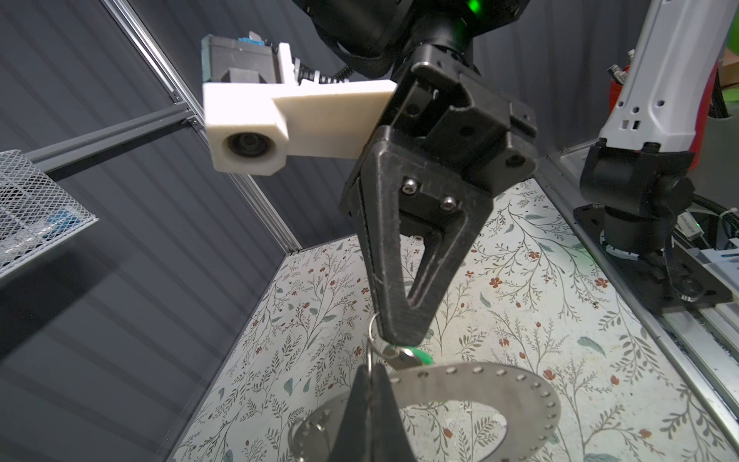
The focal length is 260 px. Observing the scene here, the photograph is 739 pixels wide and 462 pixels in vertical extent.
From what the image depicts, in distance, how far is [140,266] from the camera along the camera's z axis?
1.650 feet

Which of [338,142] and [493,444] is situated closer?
[338,142]

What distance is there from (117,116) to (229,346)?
517 mm

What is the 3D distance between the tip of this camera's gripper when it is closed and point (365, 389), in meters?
0.02

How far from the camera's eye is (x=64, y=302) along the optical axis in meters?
0.40

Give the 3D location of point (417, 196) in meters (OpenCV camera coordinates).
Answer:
(0.022, -0.015, 0.121)

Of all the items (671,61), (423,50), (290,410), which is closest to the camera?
(423,50)

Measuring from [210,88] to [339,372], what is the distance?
1.372 ft

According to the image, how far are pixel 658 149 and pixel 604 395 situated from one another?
238mm

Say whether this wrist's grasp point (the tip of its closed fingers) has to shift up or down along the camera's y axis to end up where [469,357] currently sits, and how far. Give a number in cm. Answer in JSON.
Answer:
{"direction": "down", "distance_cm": 10.9}

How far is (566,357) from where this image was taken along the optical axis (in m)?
0.30

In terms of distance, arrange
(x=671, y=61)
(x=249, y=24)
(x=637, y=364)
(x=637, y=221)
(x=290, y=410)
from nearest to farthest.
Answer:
(x=671, y=61) < (x=637, y=364) < (x=637, y=221) < (x=290, y=410) < (x=249, y=24)

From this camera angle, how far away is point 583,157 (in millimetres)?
547

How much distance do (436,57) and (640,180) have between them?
1.025 feet

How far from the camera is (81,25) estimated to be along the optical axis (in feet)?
1.66

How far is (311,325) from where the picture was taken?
53.3 cm

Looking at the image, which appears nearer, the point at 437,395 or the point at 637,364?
the point at 437,395

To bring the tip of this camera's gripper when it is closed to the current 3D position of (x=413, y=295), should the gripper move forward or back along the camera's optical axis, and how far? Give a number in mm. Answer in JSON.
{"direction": "forward", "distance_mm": 24}

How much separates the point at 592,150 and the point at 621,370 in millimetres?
233

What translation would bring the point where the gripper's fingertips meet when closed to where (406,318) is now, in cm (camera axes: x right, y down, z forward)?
(1.6, -1.7, 1.3)

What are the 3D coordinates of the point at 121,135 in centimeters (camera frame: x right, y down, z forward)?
(-48.9, -17.6, 50.8)

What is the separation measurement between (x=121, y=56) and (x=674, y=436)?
1.01 metres

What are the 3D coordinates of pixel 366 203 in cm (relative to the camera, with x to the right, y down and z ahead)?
(-0.1, -1.2, 12.0)

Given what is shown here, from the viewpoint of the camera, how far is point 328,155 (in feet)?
0.49

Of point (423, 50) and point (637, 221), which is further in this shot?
point (637, 221)

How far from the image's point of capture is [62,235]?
0.33 meters

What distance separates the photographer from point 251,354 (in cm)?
55.4
